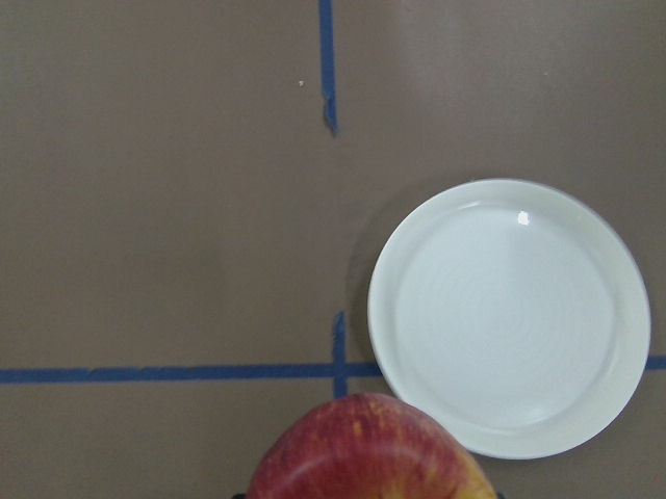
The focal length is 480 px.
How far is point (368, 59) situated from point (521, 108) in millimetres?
119

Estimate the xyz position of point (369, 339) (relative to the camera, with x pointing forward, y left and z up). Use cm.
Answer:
(33.4, -2.6, -6.1)

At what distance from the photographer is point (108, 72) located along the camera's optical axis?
354 millimetres

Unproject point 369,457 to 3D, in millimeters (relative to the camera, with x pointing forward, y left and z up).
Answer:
(155, -12, -66)

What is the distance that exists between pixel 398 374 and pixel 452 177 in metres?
0.145

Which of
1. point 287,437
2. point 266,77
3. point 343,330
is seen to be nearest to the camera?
point 287,437

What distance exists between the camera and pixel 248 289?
0.337 m

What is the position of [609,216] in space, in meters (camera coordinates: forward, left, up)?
(0.347, -0.199, 0.025)

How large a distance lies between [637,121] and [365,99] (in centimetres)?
20.2

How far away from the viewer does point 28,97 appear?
0.351 m

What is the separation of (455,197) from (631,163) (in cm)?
13.8

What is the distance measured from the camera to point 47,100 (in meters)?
0.351

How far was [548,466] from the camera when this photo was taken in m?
0.325

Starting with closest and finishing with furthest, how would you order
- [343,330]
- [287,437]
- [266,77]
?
[287,437], [343,330], [266,77]

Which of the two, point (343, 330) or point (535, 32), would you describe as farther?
point (535, 32)

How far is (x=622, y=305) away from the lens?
0.327 metres

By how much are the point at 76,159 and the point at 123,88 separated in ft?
0.202

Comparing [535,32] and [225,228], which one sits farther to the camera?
[535,32]

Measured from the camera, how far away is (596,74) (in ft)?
1.184

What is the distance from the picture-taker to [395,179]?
348 millimetres

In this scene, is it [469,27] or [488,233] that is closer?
[488,233]

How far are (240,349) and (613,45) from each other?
1.172 ft

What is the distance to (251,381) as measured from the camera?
0.329 m
